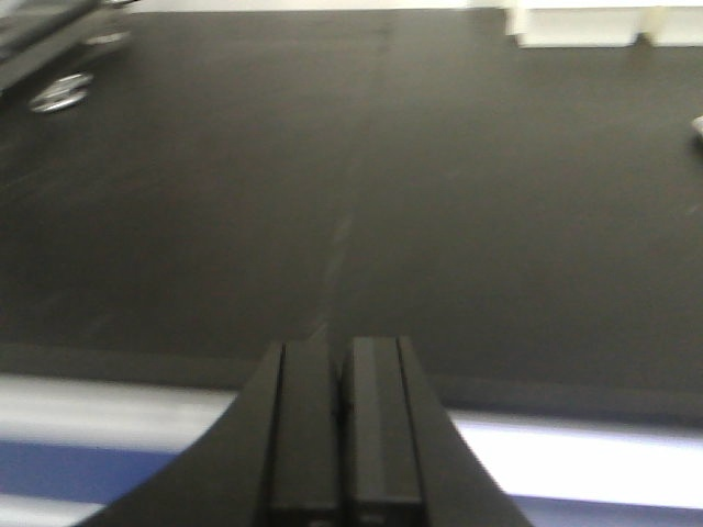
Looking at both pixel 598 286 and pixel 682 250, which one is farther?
pixel 682 250

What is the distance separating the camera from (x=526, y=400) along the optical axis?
10.56 inches

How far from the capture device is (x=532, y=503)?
0.800 feet

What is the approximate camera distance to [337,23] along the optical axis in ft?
2.672

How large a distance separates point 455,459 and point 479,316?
0.242 metres

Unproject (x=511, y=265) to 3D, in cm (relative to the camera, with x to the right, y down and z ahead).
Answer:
(10.9, 1.6, 34.5)

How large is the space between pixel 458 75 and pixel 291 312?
0.411 metres

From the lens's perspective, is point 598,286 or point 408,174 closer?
point 598,286

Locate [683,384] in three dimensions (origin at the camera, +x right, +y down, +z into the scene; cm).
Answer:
(17.0, 7.2, 27.0)

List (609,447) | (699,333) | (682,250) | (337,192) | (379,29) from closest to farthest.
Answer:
1. (609,447)
2. (699,333)
3. (682,250)
4. (337,192)
5. (379,29)

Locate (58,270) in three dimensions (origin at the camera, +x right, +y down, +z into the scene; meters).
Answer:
(-0.187, 0.020, 0.363)

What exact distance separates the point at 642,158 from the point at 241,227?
328mm

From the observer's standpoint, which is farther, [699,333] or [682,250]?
[682,250]

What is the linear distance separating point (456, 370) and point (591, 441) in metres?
0.068

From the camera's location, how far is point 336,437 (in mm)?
86

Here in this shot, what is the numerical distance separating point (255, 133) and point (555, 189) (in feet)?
0.901

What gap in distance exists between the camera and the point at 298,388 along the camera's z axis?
97 mm

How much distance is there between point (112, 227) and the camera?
40.0 cm

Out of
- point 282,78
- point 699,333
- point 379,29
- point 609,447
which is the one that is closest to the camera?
point 609,447

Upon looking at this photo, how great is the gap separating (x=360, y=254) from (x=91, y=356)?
0.565 feet

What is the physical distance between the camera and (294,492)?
0.244ft

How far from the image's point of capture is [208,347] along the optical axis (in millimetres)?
302

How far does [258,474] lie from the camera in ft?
0.237
